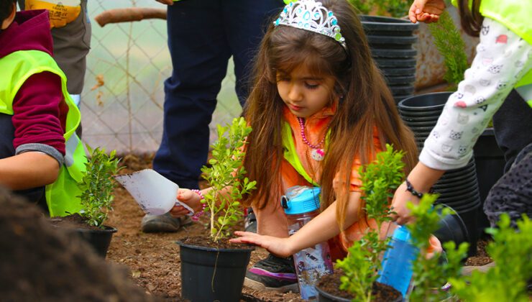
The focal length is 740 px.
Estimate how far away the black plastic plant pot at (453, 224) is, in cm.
287.9
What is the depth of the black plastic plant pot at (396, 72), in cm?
393.2
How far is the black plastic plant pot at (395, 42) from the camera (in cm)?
388.3
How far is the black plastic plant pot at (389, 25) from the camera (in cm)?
384.4
